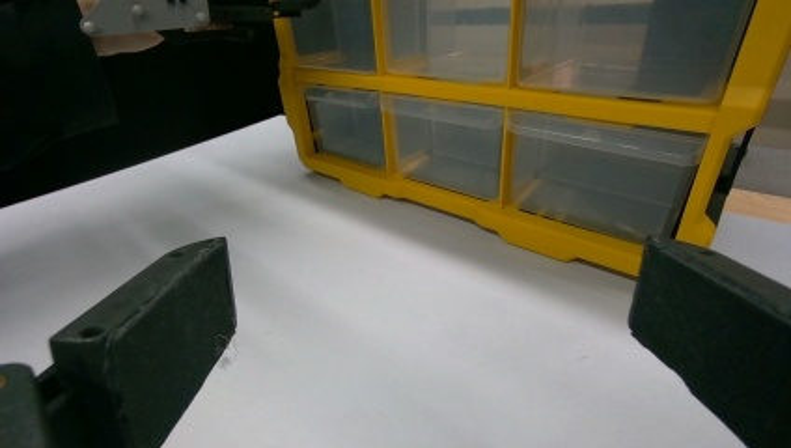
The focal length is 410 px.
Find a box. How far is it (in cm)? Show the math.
Pixel: (603, 174)
Edge pixels: (514, 167), (686, 190)
Size in pixels = sqrt((686 - 514)**2 + (190 - 167)**2) = 174 px
Physical size ~ 10.9 cm
Distance from the camera = focal length * physical size / size in pixels = 410 * 10.9 / 174 = 25.7 cm
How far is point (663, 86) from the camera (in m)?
0.223
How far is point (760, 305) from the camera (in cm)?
6.6
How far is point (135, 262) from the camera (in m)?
0.351
